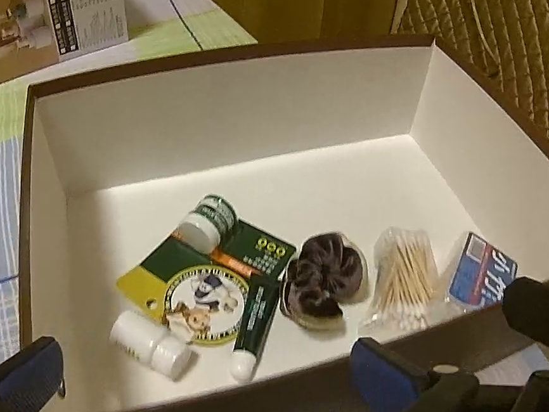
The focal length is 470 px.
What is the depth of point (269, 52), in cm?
34.8
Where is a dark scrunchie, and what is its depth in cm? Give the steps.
Position in the image: (322, 281)
Opposite edges: (294, 323), (354, 245)
Size in the image = √((354 - 294)² + (323 - 245)²) = 98 px
Physical size ≈ 6.7 cm
Distance = focal length × physical size / size in the image = 470 × 6.7 / 98 = 32.1 cm
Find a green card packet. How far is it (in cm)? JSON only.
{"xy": [212, 277], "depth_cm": 34.8}
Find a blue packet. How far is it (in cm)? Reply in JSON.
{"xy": [481, 277], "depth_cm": 29.2}
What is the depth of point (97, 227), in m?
0.383
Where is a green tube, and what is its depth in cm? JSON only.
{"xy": [254, 325], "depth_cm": 31.5}
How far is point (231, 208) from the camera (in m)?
0.358
